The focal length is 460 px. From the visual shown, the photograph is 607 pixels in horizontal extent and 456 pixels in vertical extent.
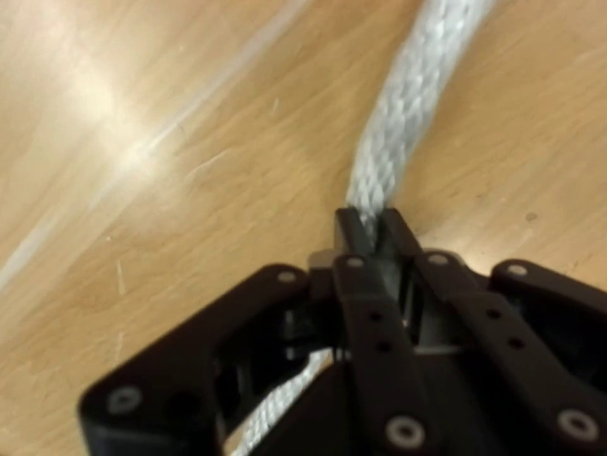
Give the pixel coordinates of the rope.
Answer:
(411, 97)

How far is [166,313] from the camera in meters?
0.211

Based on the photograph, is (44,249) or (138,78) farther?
(44,249)

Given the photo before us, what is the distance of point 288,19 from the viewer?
0.145 meters

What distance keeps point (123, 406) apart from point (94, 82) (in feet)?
0.414

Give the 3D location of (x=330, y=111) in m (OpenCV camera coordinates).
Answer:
(0.009, -0.039, 0.157)

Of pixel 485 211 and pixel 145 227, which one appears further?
pixel 145 227

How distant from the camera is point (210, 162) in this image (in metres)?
0.172

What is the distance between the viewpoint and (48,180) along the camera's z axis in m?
0.187

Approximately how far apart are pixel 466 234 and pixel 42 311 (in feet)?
0.641

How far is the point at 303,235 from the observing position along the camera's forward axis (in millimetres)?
181

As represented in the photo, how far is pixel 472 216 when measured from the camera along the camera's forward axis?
0.167 meters

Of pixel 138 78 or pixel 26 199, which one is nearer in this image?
pixel 138 78

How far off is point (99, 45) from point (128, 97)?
0.73 inches

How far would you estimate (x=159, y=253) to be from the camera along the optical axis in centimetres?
19.5

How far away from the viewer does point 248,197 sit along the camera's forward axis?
0.177m

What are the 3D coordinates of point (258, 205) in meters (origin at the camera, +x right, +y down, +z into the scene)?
(-0.017, -0.009, 0.178)

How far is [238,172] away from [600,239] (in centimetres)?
13.2
